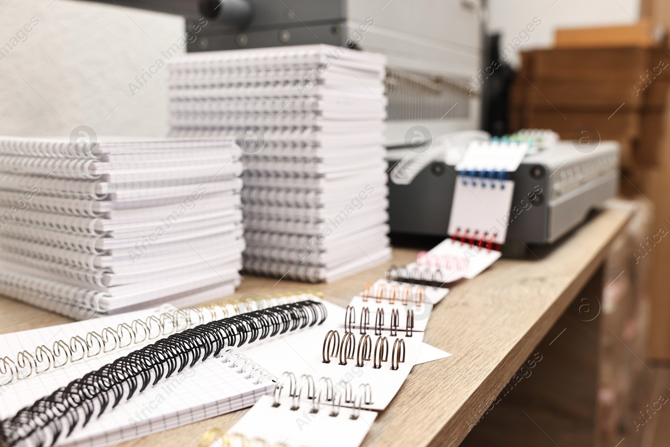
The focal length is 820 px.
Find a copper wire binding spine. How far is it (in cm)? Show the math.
Pixel: (362, 350)
Opposite edges: (323, 346), (404, 354)
Apparent span = √((404 - 323)² + (354 - 346)²) = 81 px
Actual span ≈ 4.6 cm
Distance = focal length · actual span / apparent span = 820 · 4.6 / 81 = 46.6 cm
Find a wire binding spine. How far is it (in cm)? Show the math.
Pixel: (323, 394)
Opposite edges: (274, 387), (371, 399)
Apparent span = √((371 - 274)² + (399 - 387)²) = 98 px
Actual span ≈ 4.9 cm
Distance = focal length · actual span / apparent span = 820 · 4.9 / 98 = 41.0 cm
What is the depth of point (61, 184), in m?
0.526
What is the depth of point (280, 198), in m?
0.612
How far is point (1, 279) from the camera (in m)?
0.578
